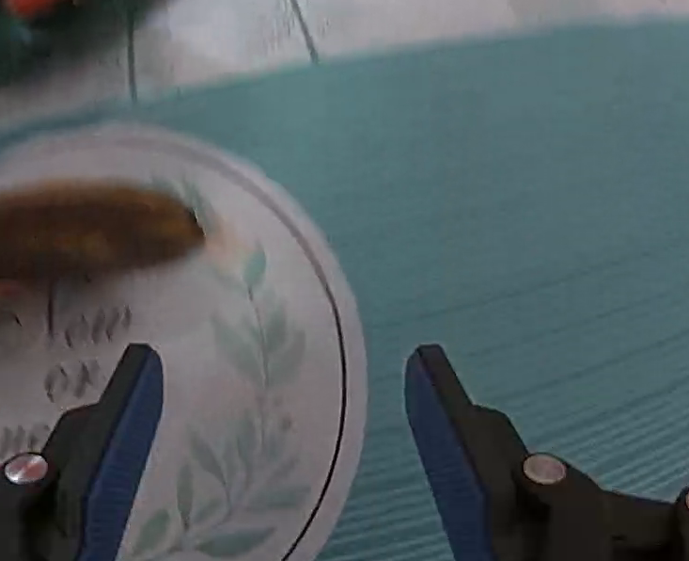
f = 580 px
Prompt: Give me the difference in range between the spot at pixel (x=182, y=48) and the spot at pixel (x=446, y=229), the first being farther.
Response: 1.3 in

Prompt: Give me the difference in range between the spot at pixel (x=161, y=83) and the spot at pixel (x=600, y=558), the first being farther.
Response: 6.4 in

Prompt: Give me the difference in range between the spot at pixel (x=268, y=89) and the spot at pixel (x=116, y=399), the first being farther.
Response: 5.2 in

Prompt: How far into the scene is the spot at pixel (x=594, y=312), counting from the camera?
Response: 7.5 in

